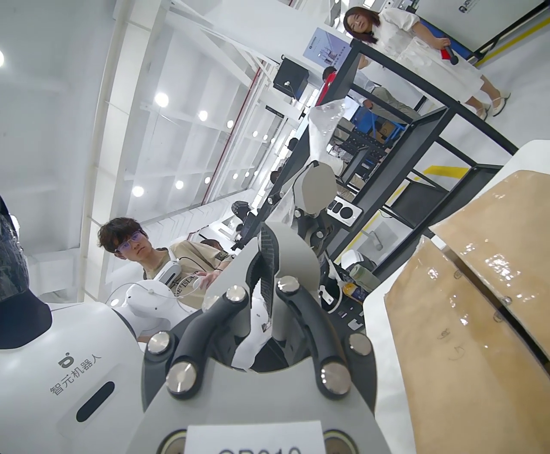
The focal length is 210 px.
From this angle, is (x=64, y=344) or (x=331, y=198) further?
(x=64, y=344)

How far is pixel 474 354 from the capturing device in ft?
0.504

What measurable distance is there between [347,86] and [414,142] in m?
0.323

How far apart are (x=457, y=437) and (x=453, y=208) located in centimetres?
100.7

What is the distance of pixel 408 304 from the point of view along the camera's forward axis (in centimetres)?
26.4

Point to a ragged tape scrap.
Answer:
[251,343]

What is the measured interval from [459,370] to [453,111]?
0.689 m

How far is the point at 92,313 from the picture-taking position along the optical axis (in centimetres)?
39.7

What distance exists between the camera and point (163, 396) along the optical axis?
53 millimetres

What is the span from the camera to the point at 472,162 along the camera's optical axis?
85.8 cm

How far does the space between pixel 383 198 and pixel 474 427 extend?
622 mm

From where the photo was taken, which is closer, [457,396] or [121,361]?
[457,396]

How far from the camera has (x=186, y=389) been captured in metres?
0.053

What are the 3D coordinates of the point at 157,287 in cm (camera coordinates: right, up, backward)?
(-29.4, -16.0, -53.6)

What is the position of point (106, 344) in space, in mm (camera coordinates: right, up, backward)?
(-295, -212, -360)

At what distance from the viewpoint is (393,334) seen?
0.269 m

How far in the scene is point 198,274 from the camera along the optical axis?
923 mm

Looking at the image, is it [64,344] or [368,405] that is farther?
[64,344]
